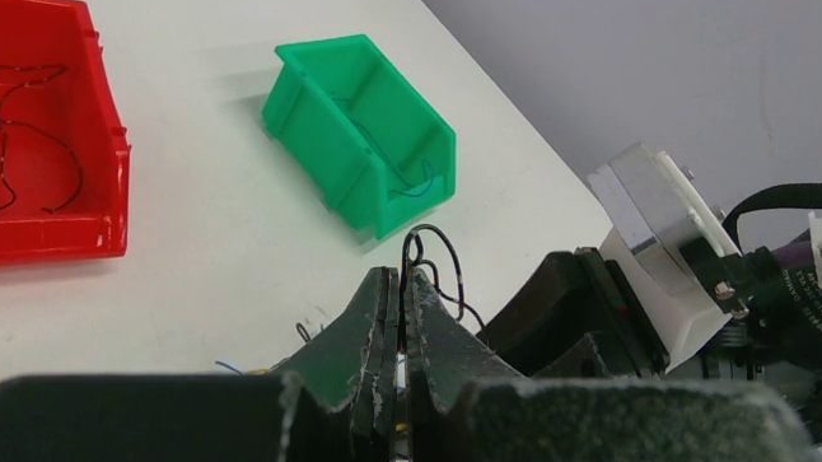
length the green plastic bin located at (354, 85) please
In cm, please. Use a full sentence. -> The actual length of the green plastic bin located at (354, 85) is close to 19.0 centimetres.
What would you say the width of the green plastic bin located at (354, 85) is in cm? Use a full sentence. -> Edge to edge, the green plastic bin located at (354, 85) spans 13.3 centimetres.
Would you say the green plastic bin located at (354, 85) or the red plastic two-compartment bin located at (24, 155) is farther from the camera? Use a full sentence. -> From the camera's viewpoint, the farther of the green plastic bin located at (354, 85) and the red plastic two-compartment bin located at (24, 155) is the green plastic bin.
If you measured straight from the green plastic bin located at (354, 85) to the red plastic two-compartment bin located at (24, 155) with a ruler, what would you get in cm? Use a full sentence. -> The distance of the green plastic bin located at (354, 85) from the red plastic two-compartment bin located at (24, 155) is about 29.8 centimetres.
